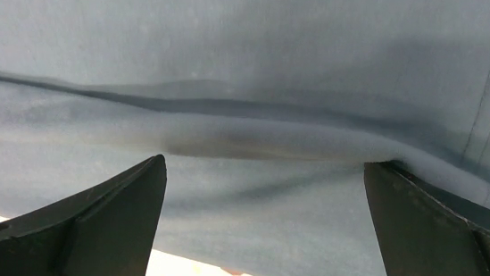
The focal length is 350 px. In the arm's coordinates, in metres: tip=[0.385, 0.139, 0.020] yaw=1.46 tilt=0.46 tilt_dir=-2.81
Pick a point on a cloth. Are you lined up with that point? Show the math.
Cloth: pixel (275, 46)
Going straight down, the gripper lands at: (267, 158)
Gap right in the picture ≈ 0.003 m
Gap up in the picture ≈ 0.050 m
Picture right, in the arm's axes = (cos(yaw), sin(yaw)) = (cos(1.46), sin(1.46)) = (0.111, 0.994)
Picture up, in the arm's axes = (-sin(yaw), cos(yaw)) = (-0.994, 0.111)
Move = gap right · picture right + gap up · picture up = 0.003 · (0.111, 0.994) + 0.050 · (-0.994, 0.111) = (-0.049, 0.009) m
Target = tip + move = (0.385, 0.139) + (-0.049, 0.009) = (0.336, 0.148) m
Length of the move = √((-0.049)² + 0.009²) = 0.050 m
Lined up (within 0.02 m)? 0.050 ≥ 0.02, so no
